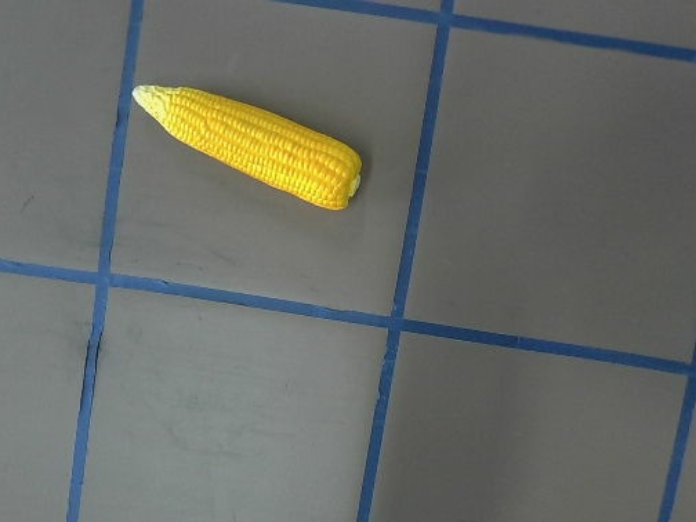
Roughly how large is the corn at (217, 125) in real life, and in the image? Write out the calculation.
Physical size ≈ 18.4 cm
Edge pixels: (134, 90), (358, 186)
Size in the image = sqrt((358 - 134)^2 + (186 - 90)^2) = 244 px
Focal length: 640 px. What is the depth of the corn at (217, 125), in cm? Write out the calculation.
Depth = focal length * physical size / size in the image = 640 * 18.4 / 244 = 48.3 cm
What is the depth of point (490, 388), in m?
0.51
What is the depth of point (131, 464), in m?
0.53
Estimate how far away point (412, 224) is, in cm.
50.4
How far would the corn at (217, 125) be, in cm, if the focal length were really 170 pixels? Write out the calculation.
Depth = focal length * physical size / size in the image = 170 * 18.4 / 244 = 12.8 cm
